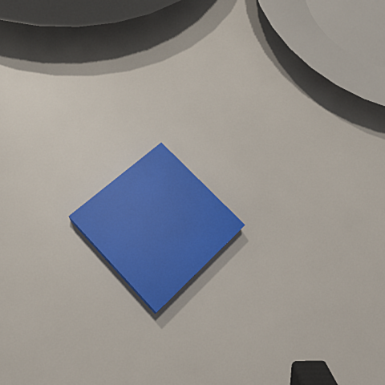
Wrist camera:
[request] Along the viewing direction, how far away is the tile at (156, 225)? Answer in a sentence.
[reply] From where the picture was taken, the tile at (156, 225) is about 22 centimetres away.
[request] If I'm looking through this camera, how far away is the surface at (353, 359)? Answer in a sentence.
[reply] The z-distance from the camera to the surface at (353, 359) is 22 centimetres.
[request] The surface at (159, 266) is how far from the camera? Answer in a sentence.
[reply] Relative to the camera, the surface at (159, 266) sits at a depth of 21 centimetres.
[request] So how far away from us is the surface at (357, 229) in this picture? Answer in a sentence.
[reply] The distance between the lens and the surface at (357, 229) is 25 centimetres.
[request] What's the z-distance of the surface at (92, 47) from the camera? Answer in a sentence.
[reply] The estimated depth of the surface at (92, 47) from the camera is 26 centimetres.
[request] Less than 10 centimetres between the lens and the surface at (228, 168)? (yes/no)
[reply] no
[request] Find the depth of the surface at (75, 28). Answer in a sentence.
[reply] As far as I can tell, the surface at (75, 28) is 27 centimetres from the camera.
